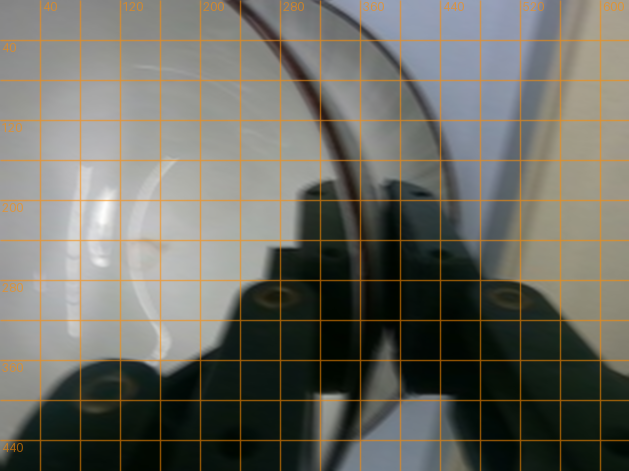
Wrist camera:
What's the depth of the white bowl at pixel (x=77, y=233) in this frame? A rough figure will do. Roughly 156 millimeters.
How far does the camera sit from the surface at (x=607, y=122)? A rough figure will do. Roughly 168 millimeters.
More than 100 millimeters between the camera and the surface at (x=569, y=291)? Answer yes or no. Yes.
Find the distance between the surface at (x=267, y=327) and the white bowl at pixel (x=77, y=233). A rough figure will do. Roughly 111 millimeters.
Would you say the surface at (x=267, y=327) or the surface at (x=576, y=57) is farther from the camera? The surface at (x=576, y=57).
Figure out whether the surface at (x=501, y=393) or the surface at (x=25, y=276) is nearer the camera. The surface at (x=501, y=393).
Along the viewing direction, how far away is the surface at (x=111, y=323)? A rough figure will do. Roughly 160 millimeters.
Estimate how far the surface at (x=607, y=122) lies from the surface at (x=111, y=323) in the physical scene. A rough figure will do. Roughly 182 millimeters.
